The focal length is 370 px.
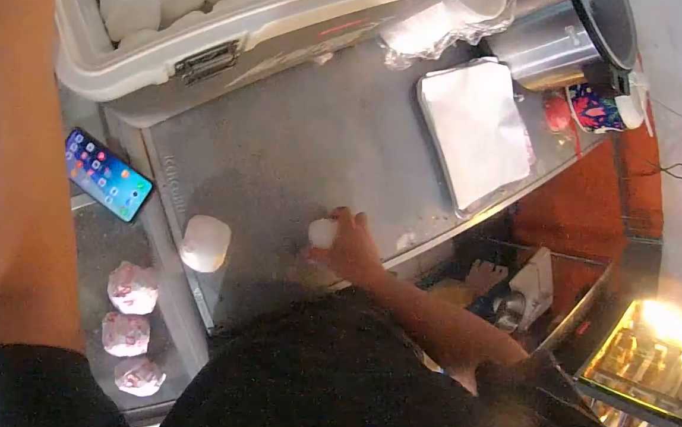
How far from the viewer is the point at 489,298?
1.276 m

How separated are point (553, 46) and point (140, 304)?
985 millimetres

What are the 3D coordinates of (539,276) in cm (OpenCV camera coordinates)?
(78.9, 26.0, 126.2)

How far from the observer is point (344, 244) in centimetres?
58.7

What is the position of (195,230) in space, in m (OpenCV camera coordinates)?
(-0.212, 0.028, 0.508)

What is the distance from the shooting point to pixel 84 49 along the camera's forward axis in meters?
0.178

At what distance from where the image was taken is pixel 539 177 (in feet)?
2.818

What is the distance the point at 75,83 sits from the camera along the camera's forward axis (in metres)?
0.172

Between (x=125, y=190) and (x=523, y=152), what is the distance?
82.6 centimetres

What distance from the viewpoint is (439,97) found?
68.3 centimetres

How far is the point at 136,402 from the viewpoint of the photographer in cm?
54.6

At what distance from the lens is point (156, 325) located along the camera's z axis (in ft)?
1.760

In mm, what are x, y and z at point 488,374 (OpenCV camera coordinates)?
(188, 195, 389)

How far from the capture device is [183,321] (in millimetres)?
556

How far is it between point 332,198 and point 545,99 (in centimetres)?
70.6
